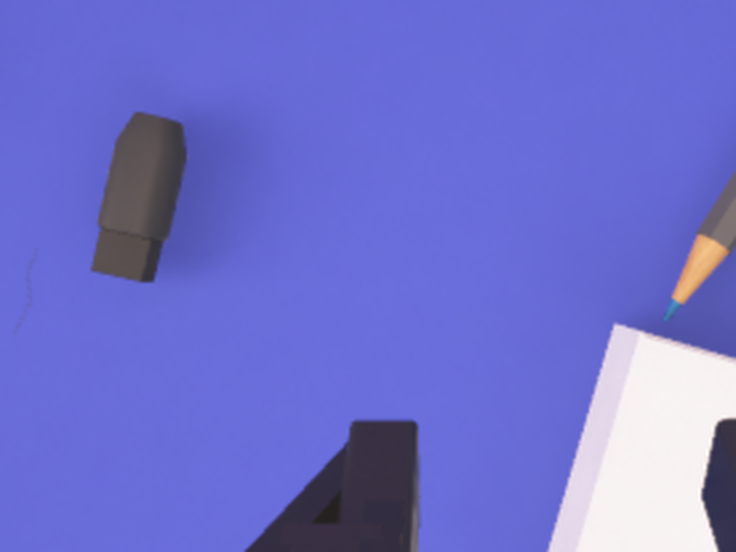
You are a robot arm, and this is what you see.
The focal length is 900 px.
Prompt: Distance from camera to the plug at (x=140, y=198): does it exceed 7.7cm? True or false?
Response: True.

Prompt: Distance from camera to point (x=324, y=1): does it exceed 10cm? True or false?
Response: True.

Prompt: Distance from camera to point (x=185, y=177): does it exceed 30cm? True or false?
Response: False.

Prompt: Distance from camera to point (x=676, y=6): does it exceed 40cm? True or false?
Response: False.

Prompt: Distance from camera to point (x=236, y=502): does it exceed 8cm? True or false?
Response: True.

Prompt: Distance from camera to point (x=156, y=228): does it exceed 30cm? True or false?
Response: False.

